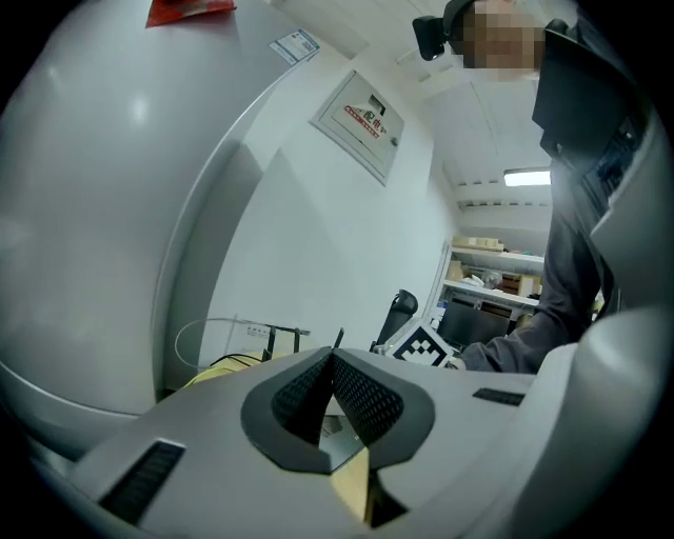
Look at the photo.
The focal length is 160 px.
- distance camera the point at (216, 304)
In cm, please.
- ~45.1 cm
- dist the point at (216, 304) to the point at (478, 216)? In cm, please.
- ~314.9 cm
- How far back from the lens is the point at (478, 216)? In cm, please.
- ~191.3 cm
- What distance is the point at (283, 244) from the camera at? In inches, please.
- ~21.7 in
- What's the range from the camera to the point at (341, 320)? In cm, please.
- ~75.5 cm
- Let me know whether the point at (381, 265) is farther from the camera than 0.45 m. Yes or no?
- yes
